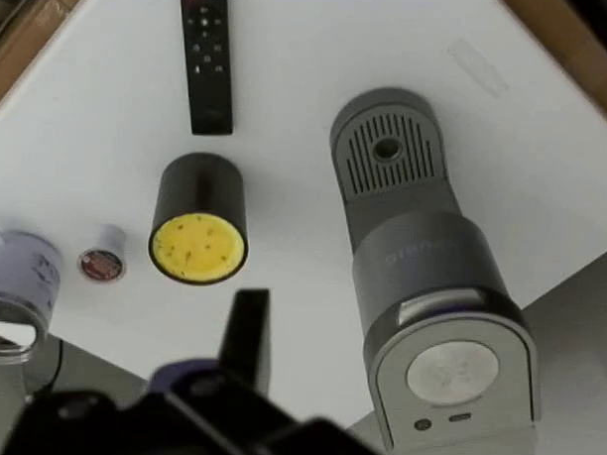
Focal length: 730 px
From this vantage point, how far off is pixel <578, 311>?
1.041 metres
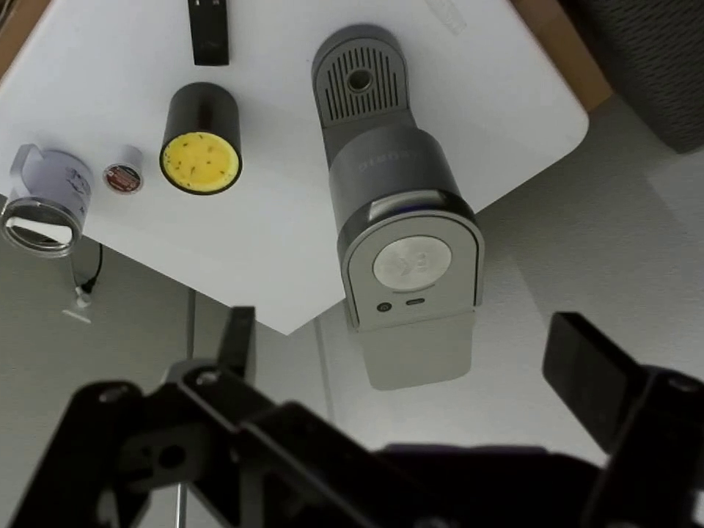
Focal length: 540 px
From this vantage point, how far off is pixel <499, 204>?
1.055 metres
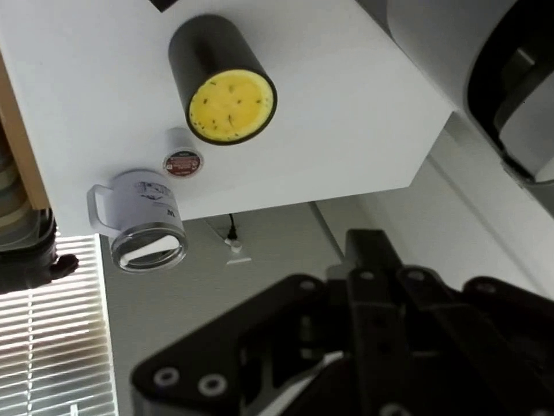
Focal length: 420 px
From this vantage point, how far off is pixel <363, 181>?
0.760 metres
